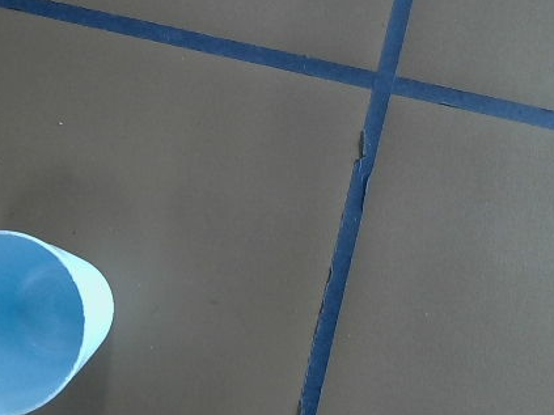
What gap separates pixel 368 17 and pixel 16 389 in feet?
0.859

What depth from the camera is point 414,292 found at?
329 millimetres

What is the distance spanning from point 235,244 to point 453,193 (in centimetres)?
12.2

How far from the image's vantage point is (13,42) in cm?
33.3

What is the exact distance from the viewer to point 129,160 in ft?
1.084

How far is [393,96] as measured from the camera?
336 mm

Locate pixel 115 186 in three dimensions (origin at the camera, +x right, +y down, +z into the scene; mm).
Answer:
(-89, -12, 329)

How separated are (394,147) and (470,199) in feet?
0.163

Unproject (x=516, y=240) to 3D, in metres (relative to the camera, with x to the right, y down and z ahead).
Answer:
(0.129, 0.018, 0.332)

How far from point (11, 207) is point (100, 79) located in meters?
0.087

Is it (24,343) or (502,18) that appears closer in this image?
(24,343)

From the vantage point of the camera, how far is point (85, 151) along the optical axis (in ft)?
1.084

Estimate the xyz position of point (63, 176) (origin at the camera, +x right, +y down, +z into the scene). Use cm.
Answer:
(-11.8, -1.7, 32.9)

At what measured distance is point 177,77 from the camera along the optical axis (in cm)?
33.4

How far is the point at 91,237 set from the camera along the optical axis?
32.7 cm

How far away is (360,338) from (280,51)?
163mm

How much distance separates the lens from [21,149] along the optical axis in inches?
12.97

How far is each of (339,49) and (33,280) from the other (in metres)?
0.211

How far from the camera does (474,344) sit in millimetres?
327
